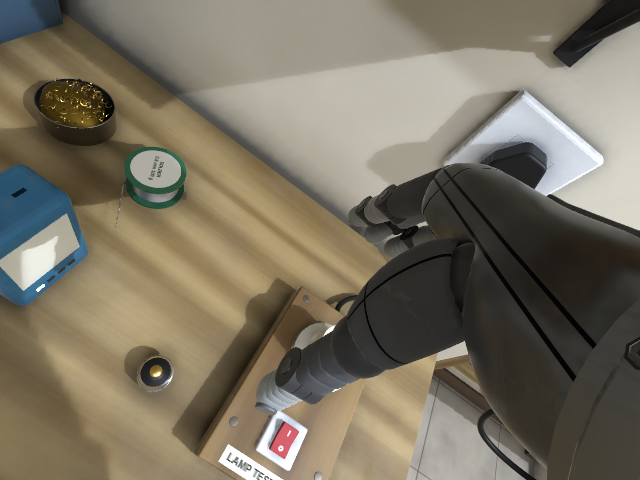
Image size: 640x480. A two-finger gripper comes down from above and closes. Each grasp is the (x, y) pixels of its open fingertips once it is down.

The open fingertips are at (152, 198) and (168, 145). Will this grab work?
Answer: No

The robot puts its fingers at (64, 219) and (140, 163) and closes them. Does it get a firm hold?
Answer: No

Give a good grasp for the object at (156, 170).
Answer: [[112, 178], [194, 186]]

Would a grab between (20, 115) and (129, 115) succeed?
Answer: Yes

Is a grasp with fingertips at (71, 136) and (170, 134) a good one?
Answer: No

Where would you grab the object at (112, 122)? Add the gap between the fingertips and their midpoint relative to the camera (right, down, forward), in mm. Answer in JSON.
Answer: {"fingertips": [[23, 114], [128, 115]], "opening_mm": 86, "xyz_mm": [-242, -125, 333]}

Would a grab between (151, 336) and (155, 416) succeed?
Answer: Yes

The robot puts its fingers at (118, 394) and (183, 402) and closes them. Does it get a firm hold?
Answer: No

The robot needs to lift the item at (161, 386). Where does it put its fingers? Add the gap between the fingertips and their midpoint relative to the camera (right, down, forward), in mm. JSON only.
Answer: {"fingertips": [[122, 374], [187, 374]], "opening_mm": 47, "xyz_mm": [-131, 108, 266]}

